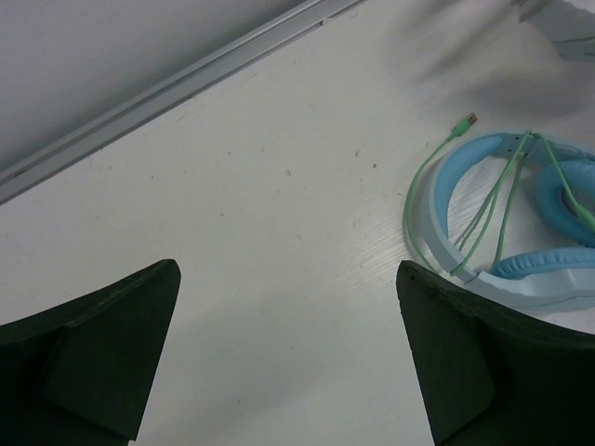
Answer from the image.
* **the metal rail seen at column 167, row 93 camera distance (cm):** 50.3
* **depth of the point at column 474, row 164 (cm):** 43.9
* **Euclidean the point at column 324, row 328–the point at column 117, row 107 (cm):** 41.9
